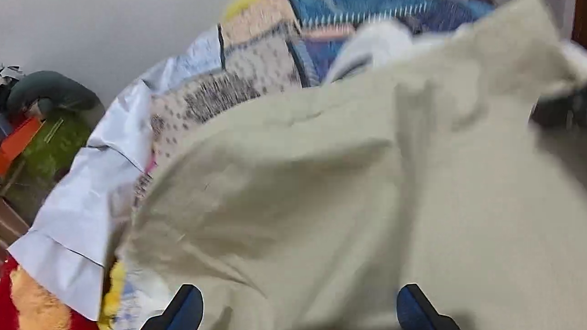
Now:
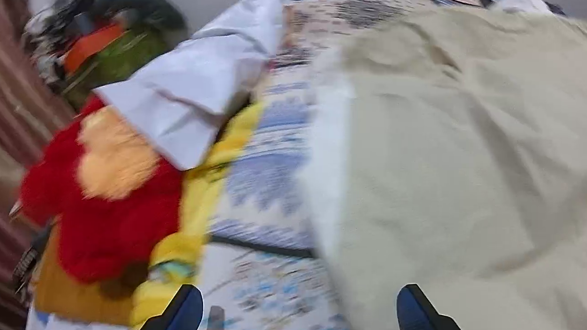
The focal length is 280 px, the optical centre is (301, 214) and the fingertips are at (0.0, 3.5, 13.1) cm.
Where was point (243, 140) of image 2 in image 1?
[118, 298]
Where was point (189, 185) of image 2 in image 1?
[101, 329]
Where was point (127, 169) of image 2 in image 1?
[51, 329]
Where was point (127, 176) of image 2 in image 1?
out of view
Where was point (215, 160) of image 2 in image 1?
[107, 312]
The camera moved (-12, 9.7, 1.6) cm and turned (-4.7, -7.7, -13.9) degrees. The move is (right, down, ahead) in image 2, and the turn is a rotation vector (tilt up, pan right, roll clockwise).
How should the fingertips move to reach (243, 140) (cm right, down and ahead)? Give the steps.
Match in image 1: (118, 298)
Lens distortion: too large to triangulate
Depth ~ 26.3 cm
Right of the camera ~ -5.7 cm
Down from the camera ~ -7.2 cm
Offset = (right, down, depth) - fingertips = (-5.7, -7.2, 26.3) - (0.0, 3.5, 13.1) = (-5.7, -10.7, 13.2) cm
Between the fingers? no
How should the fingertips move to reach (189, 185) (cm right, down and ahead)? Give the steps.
Match in image 1: (101, 329)
Lens distortion: too large to triangulate
Depth ~ 28.8 cm
Right of the camera ~ -12.3 cm
Down from the camera ~ -3.1 cm
Offset = (right, down, depth) - fingertips = (-12.3, -3.1, 28.8) - (0.0, 3.5, 13.1) = (-12.3, -6.6, 15.7) cm
Between the fingers? no
